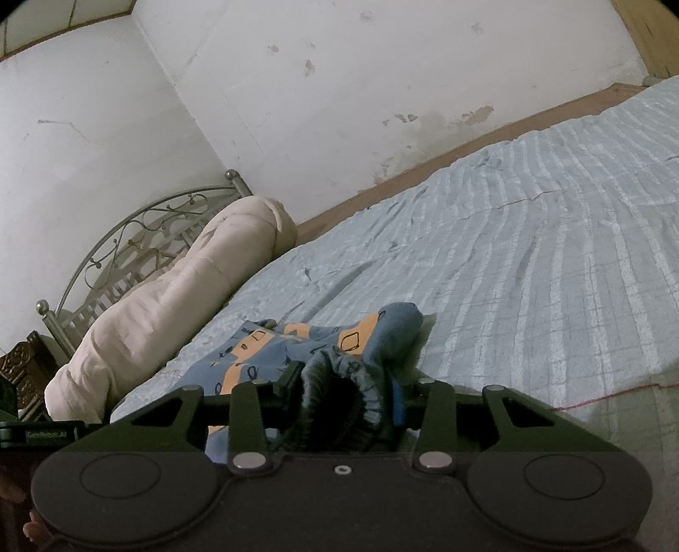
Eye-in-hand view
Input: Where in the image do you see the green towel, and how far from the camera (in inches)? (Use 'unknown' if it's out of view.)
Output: unknown
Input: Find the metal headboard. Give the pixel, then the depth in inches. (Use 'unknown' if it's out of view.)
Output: [140, 238], 58.4 inches
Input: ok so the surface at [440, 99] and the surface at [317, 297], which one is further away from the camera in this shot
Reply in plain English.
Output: The surface at [440, 99] is further.
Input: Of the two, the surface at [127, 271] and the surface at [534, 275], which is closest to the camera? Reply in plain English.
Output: It's the surface at [534, 275].
